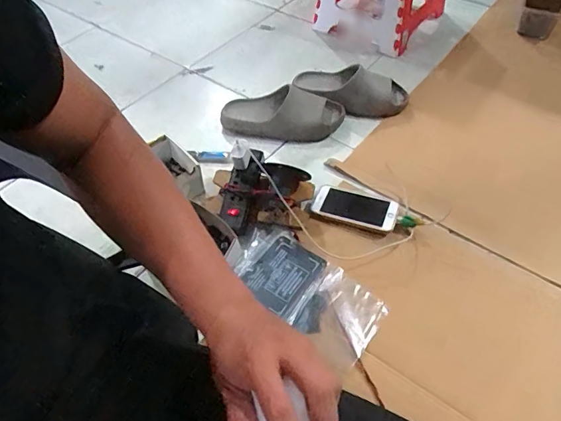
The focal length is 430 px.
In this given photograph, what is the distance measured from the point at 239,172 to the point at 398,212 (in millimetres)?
311

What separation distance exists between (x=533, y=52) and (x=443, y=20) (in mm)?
267

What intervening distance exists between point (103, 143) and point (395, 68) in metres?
0.906

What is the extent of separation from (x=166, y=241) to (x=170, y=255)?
14mm

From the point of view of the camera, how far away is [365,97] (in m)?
0.986

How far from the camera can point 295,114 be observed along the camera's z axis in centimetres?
95.5

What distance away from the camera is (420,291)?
0.732 meters

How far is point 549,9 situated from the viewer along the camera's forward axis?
1083 millimetres

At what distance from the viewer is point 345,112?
3.154 feet

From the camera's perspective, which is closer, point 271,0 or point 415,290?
point 415,290

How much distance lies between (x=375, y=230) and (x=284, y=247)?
17.2 cm

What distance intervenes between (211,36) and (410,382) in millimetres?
1244

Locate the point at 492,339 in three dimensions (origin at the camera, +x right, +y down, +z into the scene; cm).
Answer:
(33.5, 20.4, 67.7)

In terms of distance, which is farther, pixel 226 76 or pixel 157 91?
pixel 226 76

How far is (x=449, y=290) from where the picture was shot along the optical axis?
0.727 metres

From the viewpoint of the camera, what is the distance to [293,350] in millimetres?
317

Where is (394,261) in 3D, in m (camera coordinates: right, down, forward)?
(0.202, 0.090, 0.763)

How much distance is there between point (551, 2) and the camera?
109.0cm

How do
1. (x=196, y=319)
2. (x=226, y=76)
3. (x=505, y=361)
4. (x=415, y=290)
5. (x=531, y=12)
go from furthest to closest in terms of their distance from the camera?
(x=226, y=76) > (x=531, y=12) > (x=415, y=290) > (x=505, y=361) > (x=196, y=319)

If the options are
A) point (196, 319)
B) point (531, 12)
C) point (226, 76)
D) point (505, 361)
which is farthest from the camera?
point (226, 76)

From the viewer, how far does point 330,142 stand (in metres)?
0.943

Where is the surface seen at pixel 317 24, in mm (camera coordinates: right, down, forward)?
(105, -524, 1205)

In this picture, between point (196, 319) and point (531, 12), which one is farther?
point (531, 12)
